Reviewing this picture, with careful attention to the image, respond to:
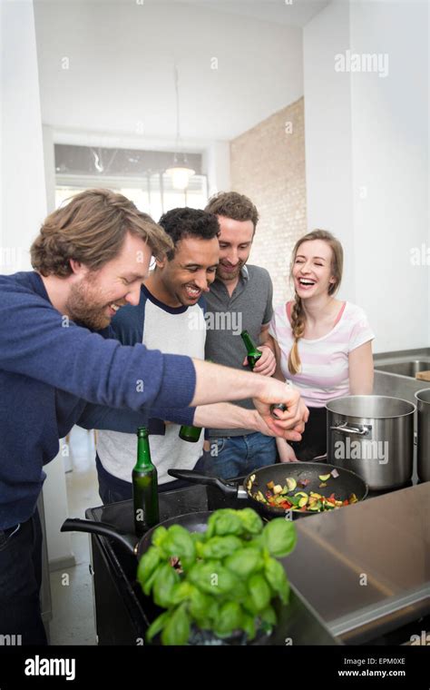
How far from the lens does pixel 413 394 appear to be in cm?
253

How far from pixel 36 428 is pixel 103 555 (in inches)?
12.1

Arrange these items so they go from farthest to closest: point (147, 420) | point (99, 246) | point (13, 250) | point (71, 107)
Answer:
point (71, 107)
point (13, 250)
point (147, 420)
point (99, 246)

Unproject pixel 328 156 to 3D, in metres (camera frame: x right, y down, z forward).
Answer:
(0.71, -1.17, 3.08)

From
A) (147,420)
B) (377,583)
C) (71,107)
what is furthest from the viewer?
(71,107)

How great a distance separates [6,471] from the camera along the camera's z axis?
1.10 meters

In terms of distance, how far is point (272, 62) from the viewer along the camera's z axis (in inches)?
187

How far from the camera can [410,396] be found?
257 cm

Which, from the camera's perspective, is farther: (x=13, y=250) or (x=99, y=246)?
(x=13, y=250)

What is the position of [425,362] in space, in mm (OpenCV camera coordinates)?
(1319, 111, 3117)

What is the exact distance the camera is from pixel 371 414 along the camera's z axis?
4.56ft

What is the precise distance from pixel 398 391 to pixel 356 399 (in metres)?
1.40

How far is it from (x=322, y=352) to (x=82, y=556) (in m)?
1.86

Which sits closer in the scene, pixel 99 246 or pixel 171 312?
pixel 99 246

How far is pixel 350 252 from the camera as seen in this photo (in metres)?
3.02

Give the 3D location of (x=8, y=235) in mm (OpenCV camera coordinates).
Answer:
(-957, -507, 2301)

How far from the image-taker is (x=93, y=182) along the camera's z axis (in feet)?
24.0

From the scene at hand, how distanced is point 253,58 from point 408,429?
4.48 m

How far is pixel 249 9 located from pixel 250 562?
3405mm

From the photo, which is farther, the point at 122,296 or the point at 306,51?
the point at 306,51

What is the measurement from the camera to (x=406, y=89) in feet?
9.64

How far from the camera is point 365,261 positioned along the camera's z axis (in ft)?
9.93

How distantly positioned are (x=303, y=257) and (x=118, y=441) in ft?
3.44
